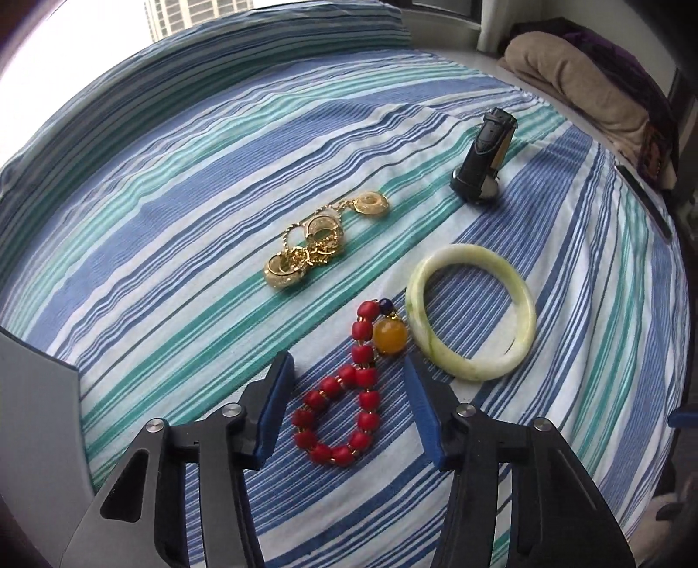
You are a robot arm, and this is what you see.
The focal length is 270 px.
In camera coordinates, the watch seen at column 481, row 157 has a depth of 5.6 in.
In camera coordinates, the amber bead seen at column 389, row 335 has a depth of 4.7 in.
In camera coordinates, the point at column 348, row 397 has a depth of 4.6 in.
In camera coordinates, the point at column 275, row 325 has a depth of 5.3 in.
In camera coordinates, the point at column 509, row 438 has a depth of 2.5 in.
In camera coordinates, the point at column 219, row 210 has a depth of 6.8 in.
